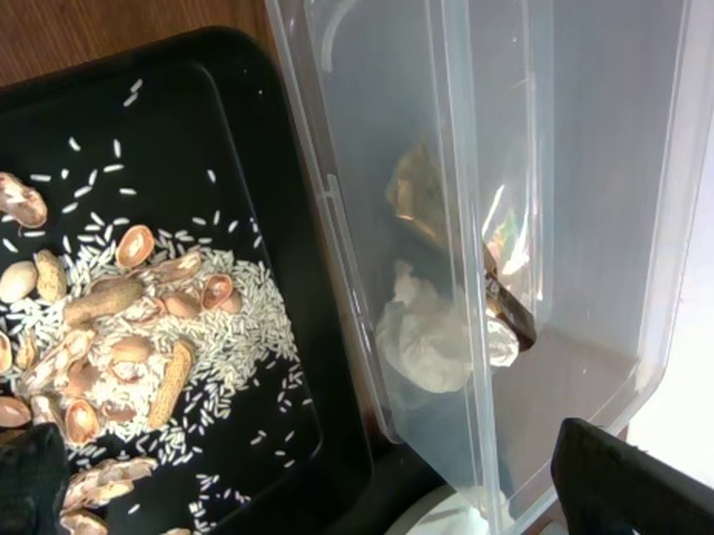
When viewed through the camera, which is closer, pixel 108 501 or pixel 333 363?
pixel 108 501

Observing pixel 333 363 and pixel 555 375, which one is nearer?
pixel 333 363

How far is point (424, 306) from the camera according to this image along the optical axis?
27.9cm

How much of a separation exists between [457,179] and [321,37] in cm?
9.9

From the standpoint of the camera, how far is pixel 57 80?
173mm

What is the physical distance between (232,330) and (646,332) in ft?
0.930

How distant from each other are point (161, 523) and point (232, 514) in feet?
0.149

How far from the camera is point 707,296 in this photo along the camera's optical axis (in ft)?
1.813

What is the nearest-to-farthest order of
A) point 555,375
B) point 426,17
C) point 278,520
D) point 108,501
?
point 426,17, point 108,501, point 278,520, point 555,375

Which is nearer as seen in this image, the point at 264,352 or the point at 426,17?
the point at 426,17

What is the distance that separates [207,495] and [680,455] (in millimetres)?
645

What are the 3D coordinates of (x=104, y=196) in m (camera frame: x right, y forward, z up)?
(-0.103, 0.195, 0.029)

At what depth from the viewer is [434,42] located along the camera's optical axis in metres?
0.166

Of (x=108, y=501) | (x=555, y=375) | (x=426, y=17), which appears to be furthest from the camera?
(x=555, y=375)

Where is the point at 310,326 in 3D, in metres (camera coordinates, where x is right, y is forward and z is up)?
(-0.027, 0.284, -0.033)

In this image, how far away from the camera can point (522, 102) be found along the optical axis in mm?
339

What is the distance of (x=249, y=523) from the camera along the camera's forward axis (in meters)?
0.295

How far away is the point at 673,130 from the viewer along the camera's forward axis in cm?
29.2

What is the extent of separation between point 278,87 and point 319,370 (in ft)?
0.536

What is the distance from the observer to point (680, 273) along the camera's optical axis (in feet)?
1.098

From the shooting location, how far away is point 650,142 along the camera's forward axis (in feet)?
0.997

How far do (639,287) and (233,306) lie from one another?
0.885ft

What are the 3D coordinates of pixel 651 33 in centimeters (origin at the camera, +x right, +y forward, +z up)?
(15.5, 27.7, 12.4)
